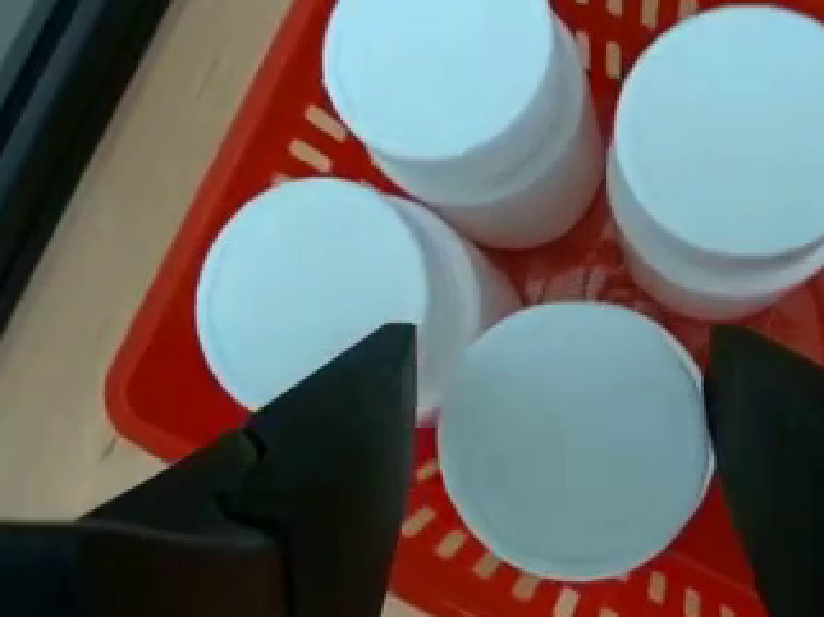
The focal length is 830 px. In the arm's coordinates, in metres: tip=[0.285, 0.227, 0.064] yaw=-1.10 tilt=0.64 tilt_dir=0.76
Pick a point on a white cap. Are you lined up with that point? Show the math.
White cap: pixel (571, 421)
Where the gripper would land if lowered vertically: (568, 366)
Gap right in the image: about 0.002 m
Gap up in the image: about -0.008 m
Image right, in the arm's axes = (cos(yaw), sin(yaw)) = (cos(-1.10), sin(-1.10)) = (0.454, -0.891)
Image up, in the arm's axes = (-sin(yaw), cos(yaw)) = (0.891, 0.454)
Move = gap right * image right + gap up * image up = 0.002 * (0.454, -0.891) + (-0.008) * (0.891, 0.454) = (-0.006, -0.005) m
Goal = tip + move = (0.285, 0.227) + (-0.006, -0.005) = (0.279, 0.222) m
Length of the move = sqrt((-0.006)^2 + (-0.005)^2) = 0.008 m
Lined up (within 0.02 m)? 0.008 < 0.02, so yes
